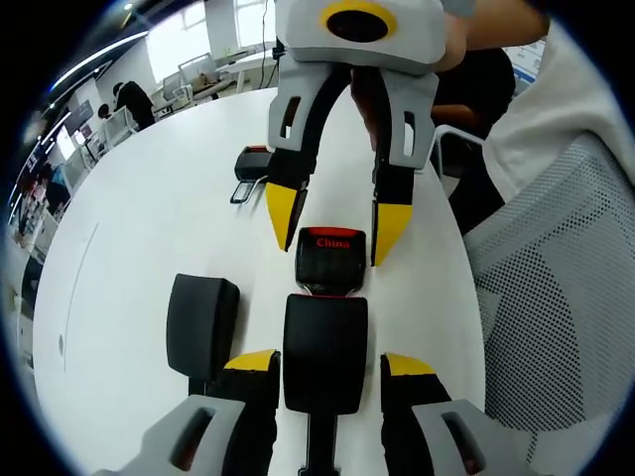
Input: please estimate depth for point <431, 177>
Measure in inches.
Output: 8.7in
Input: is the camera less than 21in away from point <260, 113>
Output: Yep
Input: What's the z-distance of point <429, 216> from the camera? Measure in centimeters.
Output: 18.9cm
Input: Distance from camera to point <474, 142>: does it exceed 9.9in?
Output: Yep
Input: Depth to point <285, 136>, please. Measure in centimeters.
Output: 11.8cm
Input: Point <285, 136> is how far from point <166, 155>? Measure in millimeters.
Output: 320mm
